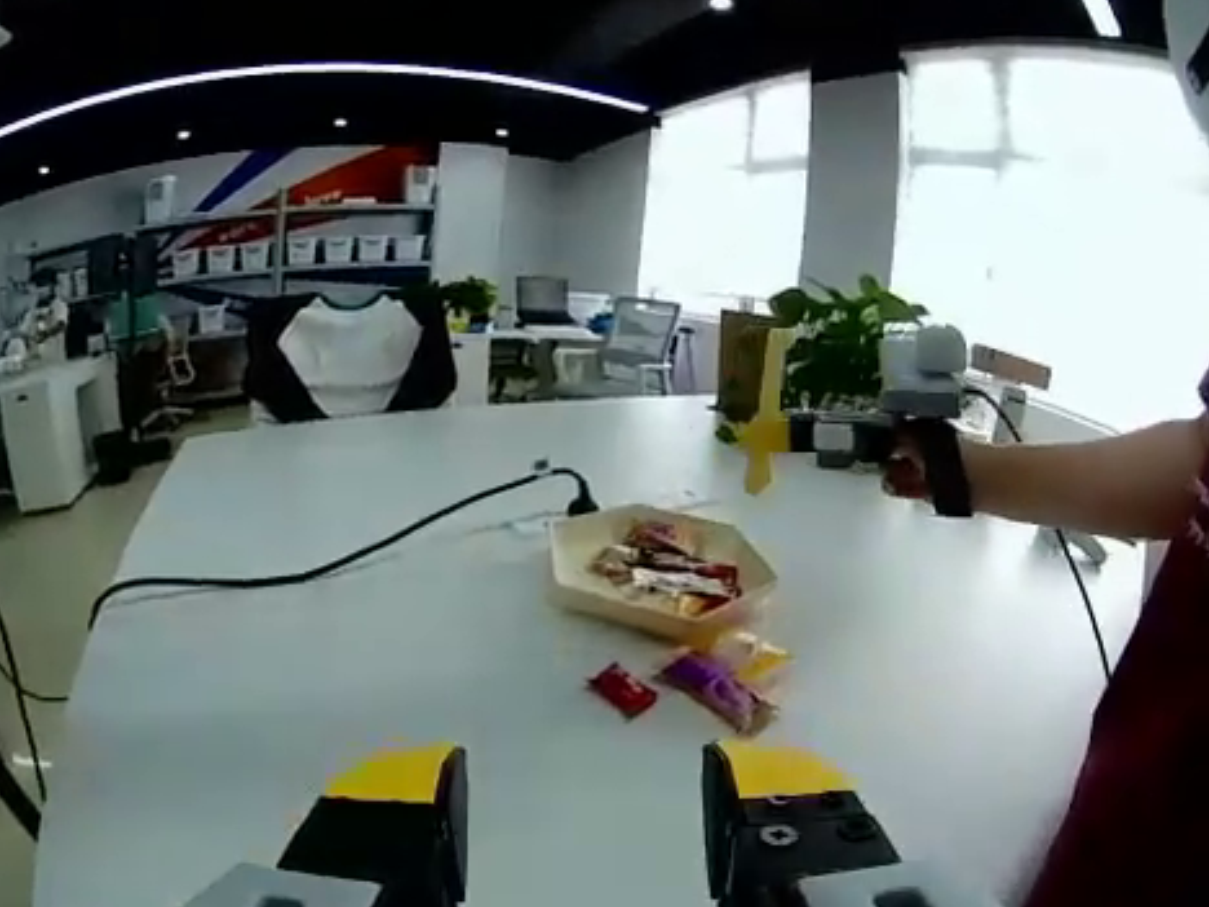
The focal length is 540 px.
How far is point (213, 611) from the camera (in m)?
0.378
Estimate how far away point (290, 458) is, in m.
0.744
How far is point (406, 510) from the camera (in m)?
0.602
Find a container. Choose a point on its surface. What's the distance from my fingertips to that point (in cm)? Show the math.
Where the fingertips would meet: at (578, 717), depth ≈ 12.4 cm
Container: at (582, 538), depth ≈ 53.9 cm
Ahead = object depth − fingertip depth = 53.9 − 12.4 = 41.5 cm
Right of the fingertips ≈ -0.4 cm
Down from the fingertips ≈ -2.0 cm
Distance = √(ahead² + right² + down²) = √(41.5² + (-0.4)² + (-2.0)²) = 41.6 cm
